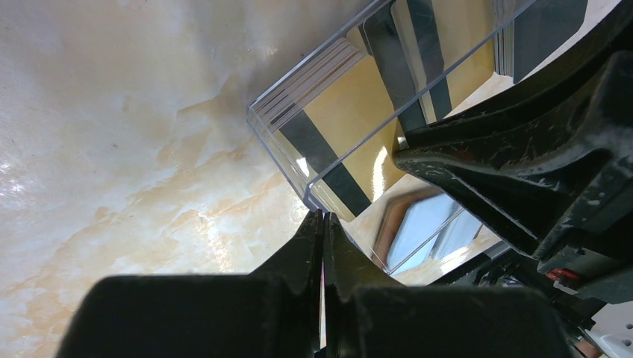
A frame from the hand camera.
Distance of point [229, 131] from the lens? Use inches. 5.8 in.
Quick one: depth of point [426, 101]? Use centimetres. 18.4 cm.
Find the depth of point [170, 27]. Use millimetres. 112 mm.
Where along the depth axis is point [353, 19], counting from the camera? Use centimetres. 14.4 cm.
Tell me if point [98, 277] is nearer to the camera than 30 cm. Yes.
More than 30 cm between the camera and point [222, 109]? No.
